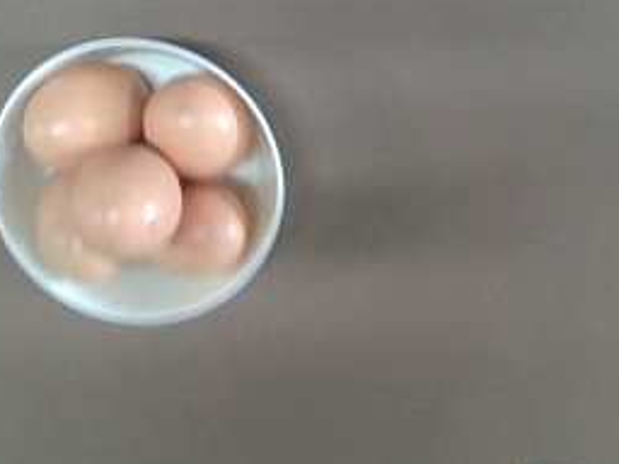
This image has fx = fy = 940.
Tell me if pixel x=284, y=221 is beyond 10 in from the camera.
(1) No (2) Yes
(2)
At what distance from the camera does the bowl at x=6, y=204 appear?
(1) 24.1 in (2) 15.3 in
(2)
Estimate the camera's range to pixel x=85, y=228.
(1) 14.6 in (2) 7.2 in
(1)
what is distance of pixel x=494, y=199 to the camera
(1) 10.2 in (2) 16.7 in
(2)
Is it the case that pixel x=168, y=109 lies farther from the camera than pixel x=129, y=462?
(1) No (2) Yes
(1)
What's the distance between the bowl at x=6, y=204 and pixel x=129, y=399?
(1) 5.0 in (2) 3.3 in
(1)
